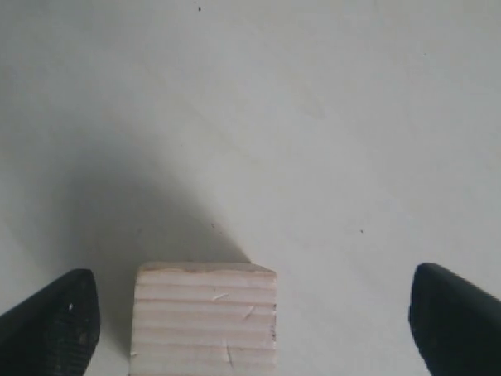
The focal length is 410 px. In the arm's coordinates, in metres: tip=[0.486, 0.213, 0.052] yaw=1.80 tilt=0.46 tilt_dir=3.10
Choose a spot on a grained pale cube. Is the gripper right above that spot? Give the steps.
Grained pale cube: at (204, 337)
Where the gripper would land: (242, 282)
Gap right in the image ~ -0.013 m
Gap up in the image ~ -0.017 m
Image right, in the arm's axes = (cos(yaw), sin(yaw)) = (cos(1.80), sin(1.80)) = (-0.227, 0.974)
Image up, in the arm's axes = (-sin(yaw), cos(yaw)) = (-0.974, -0.227)
Move = gap right * image right + gap up * image up = -0.013 * (-0.227, 0.974) + (-0.017) * (-0.974, -0.227) = (0.020, -0.009) m
Goal = tip + move = (0.486, 0.213) + (0.020, -0.009) = (0.506, 0.204) m
Length of the move = sqrt(0.020**2 + (-0.009)**2) = 0.022 m
Lined up (within 0.02 m)? 0.022 >= 0.02, so no
